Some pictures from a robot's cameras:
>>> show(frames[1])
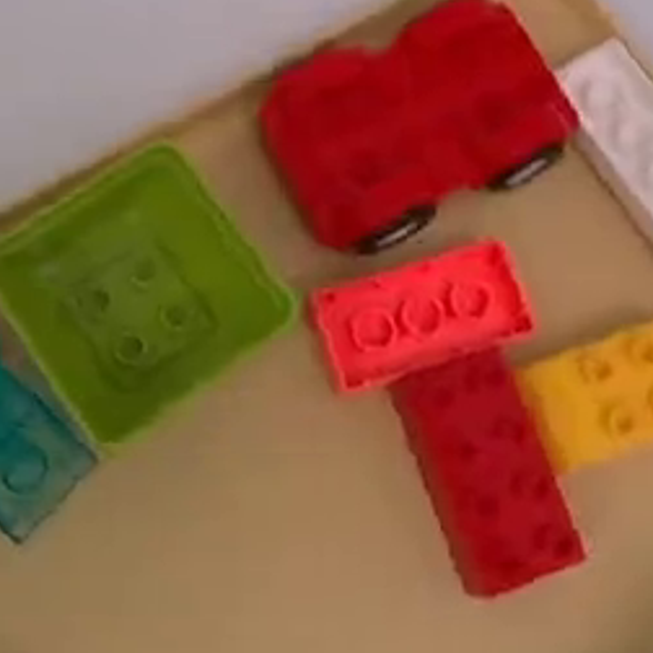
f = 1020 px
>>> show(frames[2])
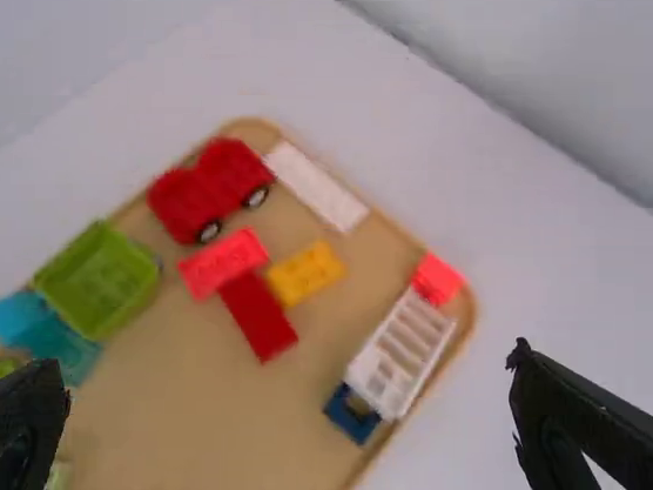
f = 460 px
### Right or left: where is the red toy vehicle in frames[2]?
left

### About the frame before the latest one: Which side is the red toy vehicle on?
right

